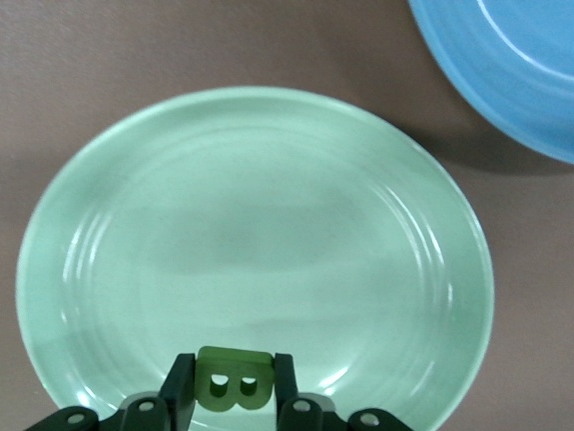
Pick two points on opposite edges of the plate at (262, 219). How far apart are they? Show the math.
Physical size ≈ 18.1 cm
Opposite edges: (23, 243), (490, 269)
Apparent size = √((490 - 23)² + (269 - 243)²) = 468 px
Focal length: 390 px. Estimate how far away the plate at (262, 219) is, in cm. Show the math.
Depth = focal length · physical size / apparent size = 390 · 18.1 / 468 = 15.1 cm
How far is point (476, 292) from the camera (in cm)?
15.7
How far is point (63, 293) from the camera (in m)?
0.171
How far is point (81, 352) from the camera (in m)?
0.183
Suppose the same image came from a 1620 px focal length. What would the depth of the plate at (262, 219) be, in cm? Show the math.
Depth = focal length · physical size / apparent size = 1620 · 18.1 / 468 = 62.7 cm
